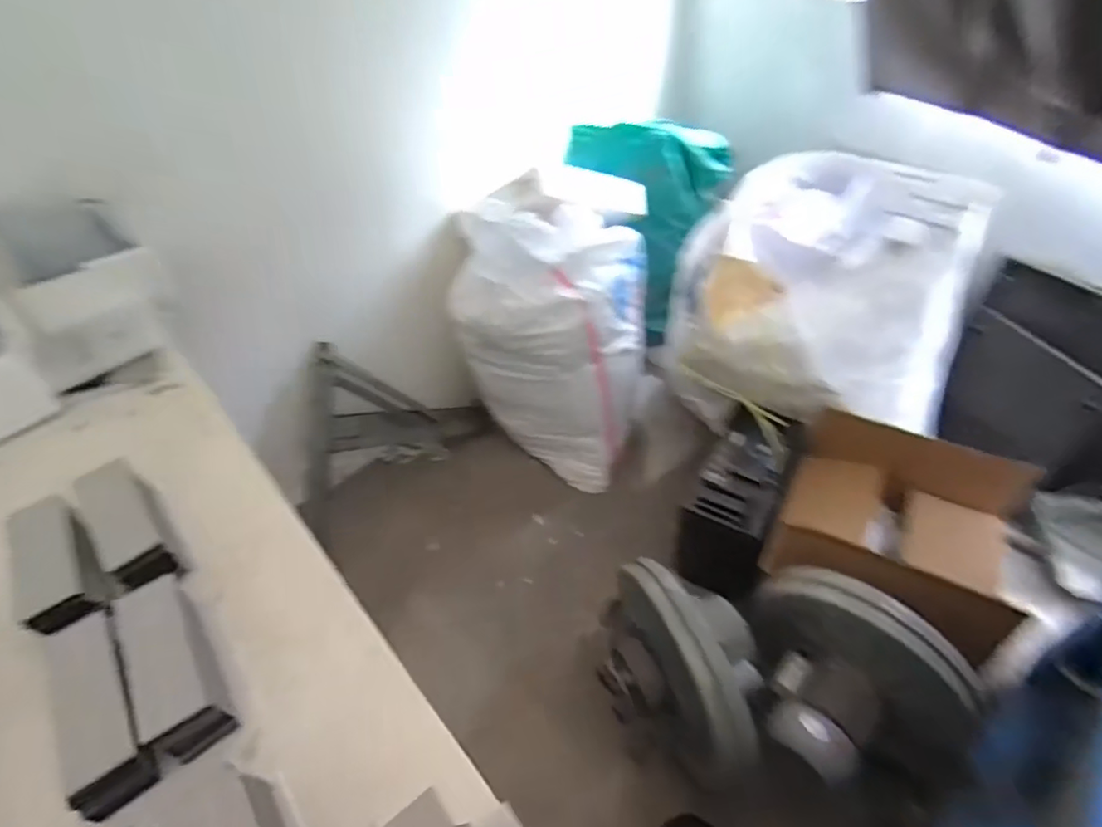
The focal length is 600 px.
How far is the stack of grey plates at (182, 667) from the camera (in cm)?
57.6
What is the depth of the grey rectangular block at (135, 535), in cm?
67.7
